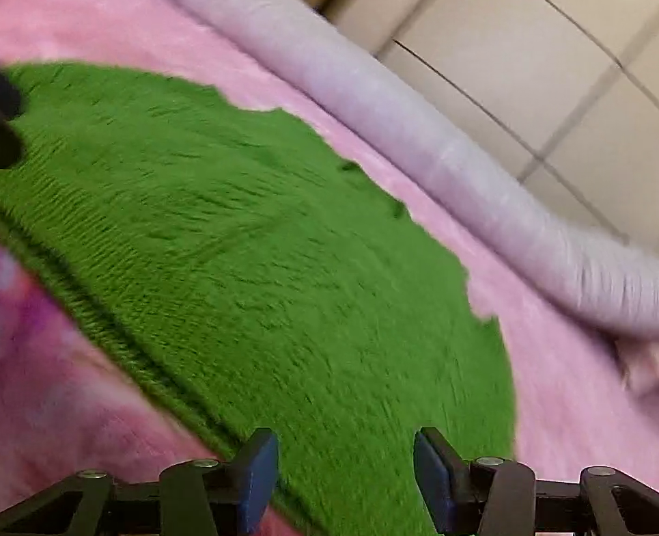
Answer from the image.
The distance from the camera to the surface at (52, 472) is 15.1 centimeters.
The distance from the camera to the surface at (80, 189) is 21.3 centimeters.
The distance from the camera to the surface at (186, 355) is 17.6 centimeters.
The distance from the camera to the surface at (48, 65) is 28.9 centimeters.
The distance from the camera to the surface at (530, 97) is 206.0 centimeters.
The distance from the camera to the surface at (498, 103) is 211.4 centimeters.
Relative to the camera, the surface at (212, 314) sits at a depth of 19.9 centimeters.
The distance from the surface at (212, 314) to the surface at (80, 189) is 8.8 centimeters.
